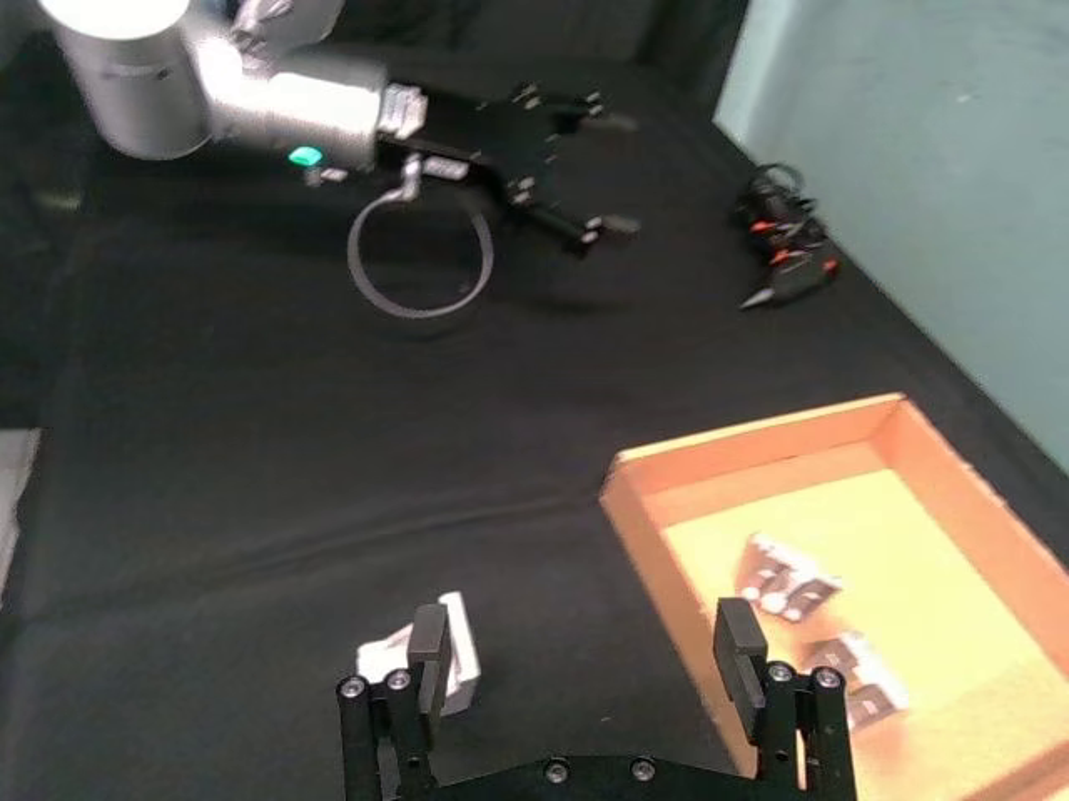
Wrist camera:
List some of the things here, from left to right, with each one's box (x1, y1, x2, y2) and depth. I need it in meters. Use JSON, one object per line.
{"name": "white plastic part", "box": [356, 592, 481, 716], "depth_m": 0.271}
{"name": "orange cardboard box", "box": [601, 395, 1069, 801], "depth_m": 0.355}
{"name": "white plastic part", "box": [760, 546, 820, 616], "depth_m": 0.305}
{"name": "white plastic part", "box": [838, 631, 910, 711], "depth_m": 0.270}

